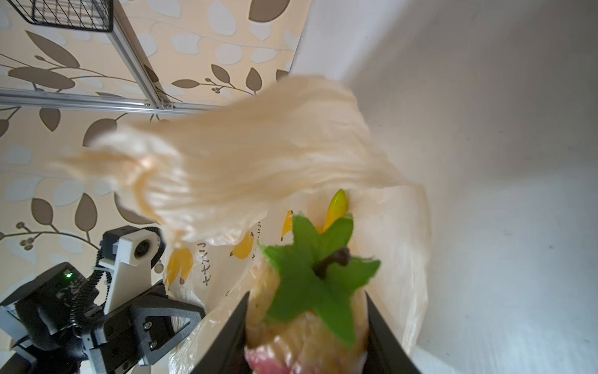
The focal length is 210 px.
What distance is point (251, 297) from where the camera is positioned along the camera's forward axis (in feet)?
0.269

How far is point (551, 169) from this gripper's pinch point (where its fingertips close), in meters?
0.149

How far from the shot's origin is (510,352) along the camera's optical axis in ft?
0.444

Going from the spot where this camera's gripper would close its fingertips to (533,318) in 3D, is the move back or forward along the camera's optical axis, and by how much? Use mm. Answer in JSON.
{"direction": "forward", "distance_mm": 30}

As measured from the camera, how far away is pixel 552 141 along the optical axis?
0.114 m

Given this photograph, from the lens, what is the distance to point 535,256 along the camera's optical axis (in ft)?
0.400

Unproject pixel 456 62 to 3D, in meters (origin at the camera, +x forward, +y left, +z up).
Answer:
(0.161, -0.116, 0.086)

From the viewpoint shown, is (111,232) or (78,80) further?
(78,80)

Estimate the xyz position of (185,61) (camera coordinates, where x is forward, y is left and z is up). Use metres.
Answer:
(0.595, 0.347, 0.323)

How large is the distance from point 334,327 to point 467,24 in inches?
8.09

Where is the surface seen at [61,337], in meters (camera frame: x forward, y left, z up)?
(0.237, 0.279, -0.165)

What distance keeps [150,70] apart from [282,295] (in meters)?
0.786

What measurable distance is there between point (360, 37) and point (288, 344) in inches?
12.70

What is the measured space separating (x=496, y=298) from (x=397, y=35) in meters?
0.234

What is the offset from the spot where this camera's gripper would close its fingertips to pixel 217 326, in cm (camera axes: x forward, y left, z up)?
(11.8, 9.0, -8.7)

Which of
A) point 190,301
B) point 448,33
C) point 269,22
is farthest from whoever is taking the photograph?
point 269,22

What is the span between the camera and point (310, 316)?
2.56 inches

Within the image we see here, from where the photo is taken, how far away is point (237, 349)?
0.234 ft

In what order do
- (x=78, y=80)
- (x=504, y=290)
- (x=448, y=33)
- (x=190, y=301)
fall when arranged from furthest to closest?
(x=78, y=80) > (x=190, y=301) > (x=448, y=33) > (x=504, y=290)

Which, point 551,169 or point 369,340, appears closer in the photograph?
point 369,340

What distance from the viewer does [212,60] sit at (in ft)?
1.984

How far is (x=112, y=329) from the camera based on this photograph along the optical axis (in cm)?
22.5

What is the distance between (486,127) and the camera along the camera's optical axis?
5.62 inches

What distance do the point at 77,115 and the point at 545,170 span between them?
1087 mm

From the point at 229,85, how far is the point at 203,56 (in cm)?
12.5

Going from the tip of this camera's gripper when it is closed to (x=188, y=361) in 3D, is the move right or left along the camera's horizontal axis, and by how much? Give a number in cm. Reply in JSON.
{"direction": "left", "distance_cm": 12.3}

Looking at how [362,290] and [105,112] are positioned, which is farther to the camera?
[105,112]
